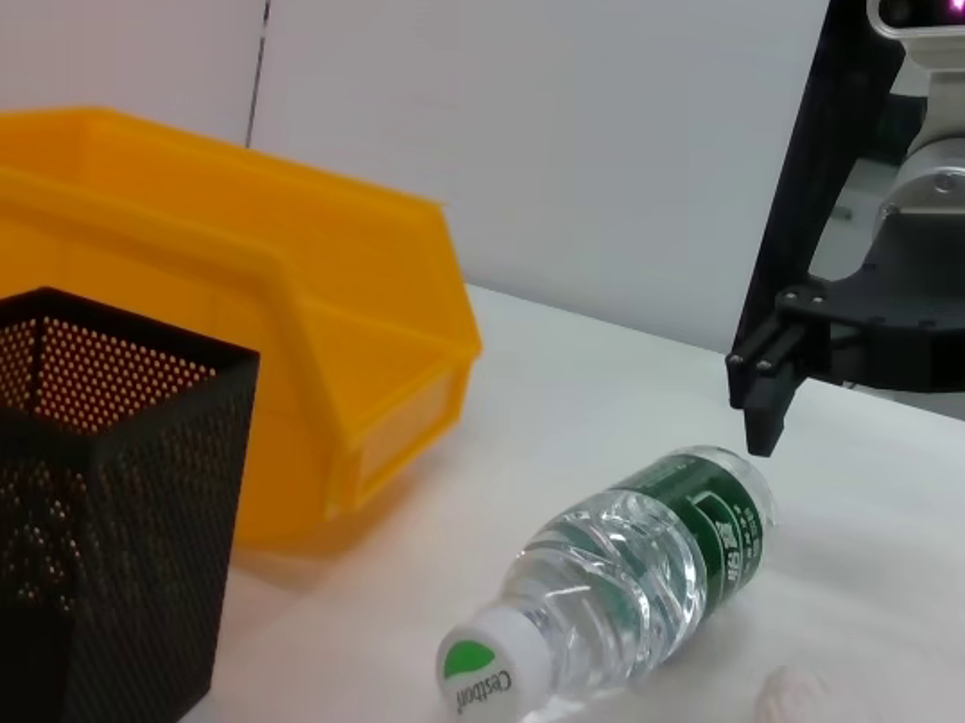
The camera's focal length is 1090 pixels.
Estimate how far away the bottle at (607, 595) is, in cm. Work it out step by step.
Real span ≈ 5.9 cm
Opposite edges: (554, 517), (655, 667)
Apparent span = √((655 - 554)² + (667 - 517)²) = 181 px
Depth = focal length × real span / apparent span = 1090 × 5.9 / 181 = 35.5 cm
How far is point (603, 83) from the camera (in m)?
0.784
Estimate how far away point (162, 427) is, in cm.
26.4
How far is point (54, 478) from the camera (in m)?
0.242
